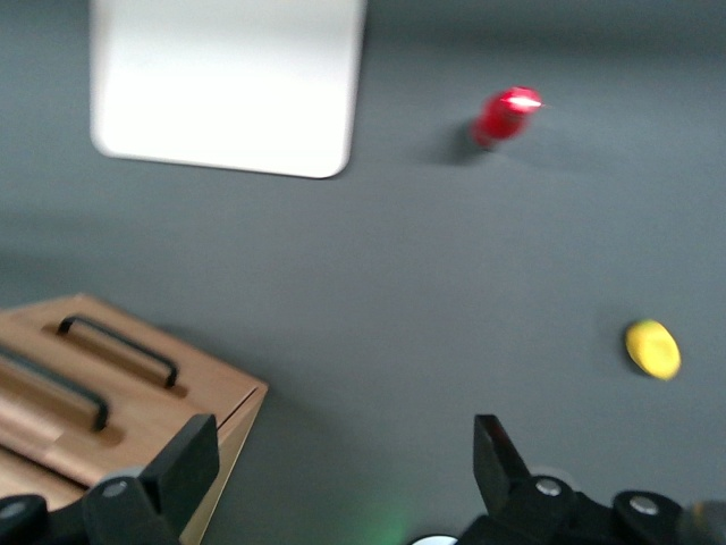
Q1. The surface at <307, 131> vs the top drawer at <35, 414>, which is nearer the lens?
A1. the top drawer at <35, 414>

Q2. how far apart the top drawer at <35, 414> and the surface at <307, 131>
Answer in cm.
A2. 45.9 cm

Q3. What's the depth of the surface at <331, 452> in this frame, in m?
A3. 0.689 m

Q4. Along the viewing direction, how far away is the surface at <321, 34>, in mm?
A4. 608 mm

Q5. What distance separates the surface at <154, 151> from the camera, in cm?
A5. 64.8 cm

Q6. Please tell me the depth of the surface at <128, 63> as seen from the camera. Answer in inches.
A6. 25.0 in

